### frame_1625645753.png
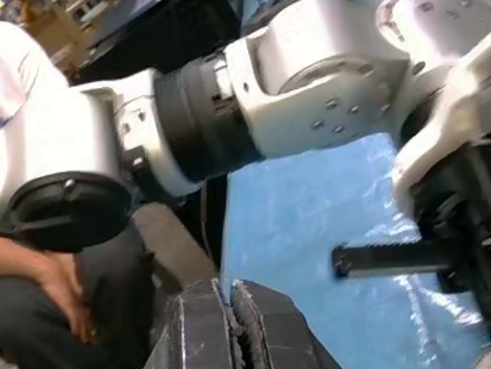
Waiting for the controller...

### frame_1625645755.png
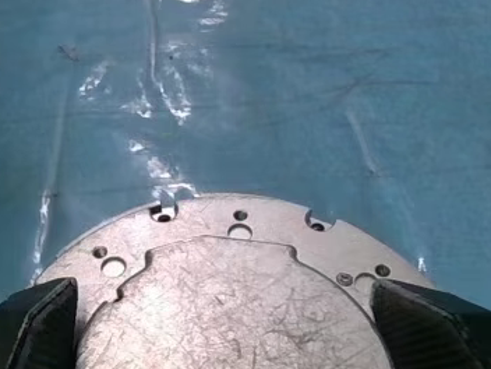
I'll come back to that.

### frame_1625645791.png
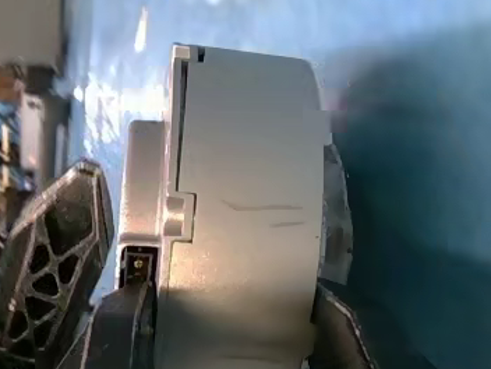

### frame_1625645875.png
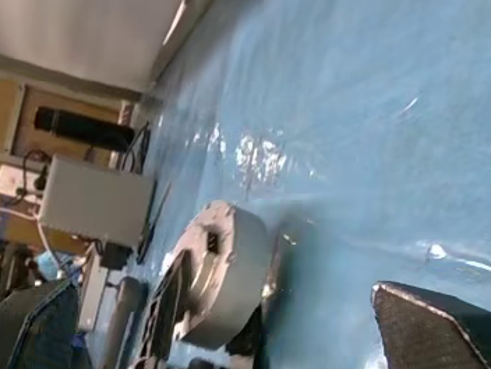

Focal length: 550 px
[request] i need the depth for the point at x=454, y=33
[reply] The range from the camera to the point at x=454, y=33 is 24.6 cm.
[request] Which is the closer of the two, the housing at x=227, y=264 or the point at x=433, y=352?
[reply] From the camera's viewpoint, the closer of the housing at x=227, y=264 and the point at x=433, y=352 is the point at x=433, y=352.
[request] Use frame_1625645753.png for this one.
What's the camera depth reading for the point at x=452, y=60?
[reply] The range from the camera to the point at x=452, y=60 is 24.0 cm.
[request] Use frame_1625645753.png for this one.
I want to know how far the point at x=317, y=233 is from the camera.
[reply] The estimated depth of the point at x=317, y=233 from the camera is 41.0 cm.
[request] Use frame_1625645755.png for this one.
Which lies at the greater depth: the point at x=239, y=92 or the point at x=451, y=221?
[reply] Measured from the camera, the farther of the point at x=239, y=92 and the point at x=451, y=221 is the point at x=239, y=92.
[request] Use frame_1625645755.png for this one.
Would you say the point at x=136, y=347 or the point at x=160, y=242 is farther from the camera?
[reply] Comparing the point at x=136, y=347 with the point at x=160, y=242, the object at greater depth is the point at x=160, y=242.
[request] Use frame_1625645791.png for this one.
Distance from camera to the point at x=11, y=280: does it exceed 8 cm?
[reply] yep
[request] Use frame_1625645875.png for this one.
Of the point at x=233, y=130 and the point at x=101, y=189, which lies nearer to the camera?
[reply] Between the point at x=233, y=130 and the point at x=101, y=189, the lens is nearest to the point at x=233, y=130.
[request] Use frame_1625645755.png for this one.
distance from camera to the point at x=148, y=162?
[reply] From the lens, the point at x=148, y=162 is about 18.8 cm away.
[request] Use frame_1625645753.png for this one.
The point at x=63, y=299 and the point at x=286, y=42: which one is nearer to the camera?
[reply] Comparing how far the point at x=63, y=299 and the point at x=286, y=42 are from the camera, the nearer is the point at x=286, y=42.
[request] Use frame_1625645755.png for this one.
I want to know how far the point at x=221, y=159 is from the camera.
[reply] The point at x=221, y=159 appears at a camera distance of 18.9 cm.
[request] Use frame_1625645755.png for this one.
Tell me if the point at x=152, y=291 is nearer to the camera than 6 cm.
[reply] nope
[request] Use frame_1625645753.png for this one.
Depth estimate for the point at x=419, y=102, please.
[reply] Looking through the camera, the point at x=419, y=102 is about 24.9 cm away.
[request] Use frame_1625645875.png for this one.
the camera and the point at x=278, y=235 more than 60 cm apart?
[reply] nope
